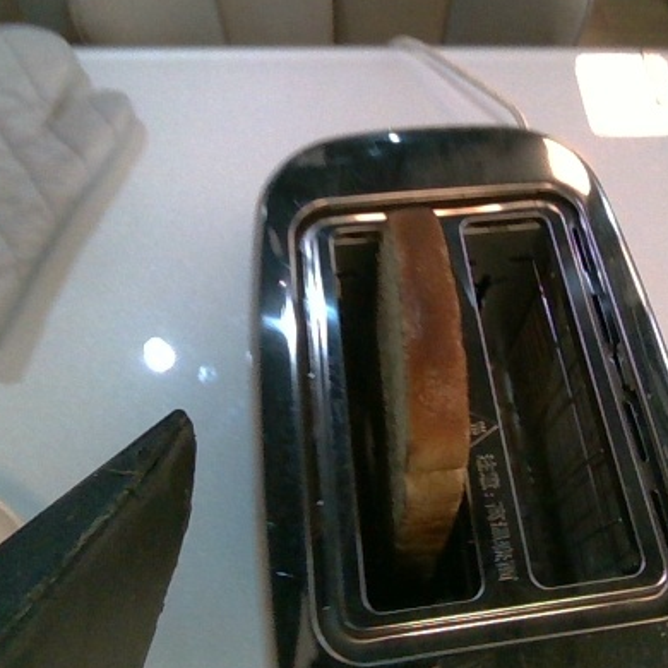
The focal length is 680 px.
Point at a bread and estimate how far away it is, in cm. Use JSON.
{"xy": [422, 355], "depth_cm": 21.4}
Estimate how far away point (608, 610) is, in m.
0.21
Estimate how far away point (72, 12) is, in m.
0.62
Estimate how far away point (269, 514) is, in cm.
22.2
